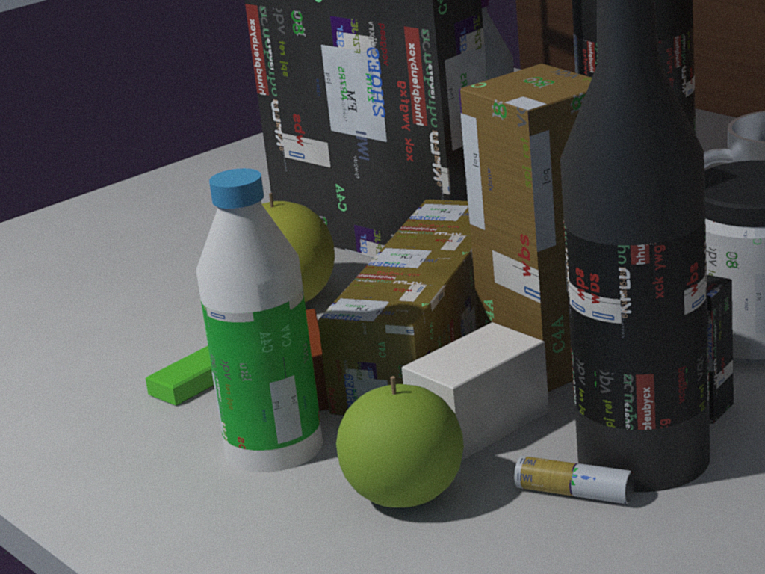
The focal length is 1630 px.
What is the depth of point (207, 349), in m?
1.103
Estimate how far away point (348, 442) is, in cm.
90.0
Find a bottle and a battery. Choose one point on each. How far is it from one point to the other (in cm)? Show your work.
Bottle: pixel (257, 331), depth ~ 93.6 cm
Battery: pixel (574, 479), depth ~ 90.5 cm
Offset across the image ~ 19.6 cm
Depth offset = 93.6 - 90.5 = 3.1 cm
Distance = sqrt(offset across the image**2 + depth offset**2) = sqrt(19.6**2 + 3.1**2) = 19.8 cm
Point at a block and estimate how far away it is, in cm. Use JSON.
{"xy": [182, 378], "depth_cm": 106.6}
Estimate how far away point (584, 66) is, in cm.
120.1
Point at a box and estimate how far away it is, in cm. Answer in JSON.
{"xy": [401, 304], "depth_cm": 101.2}
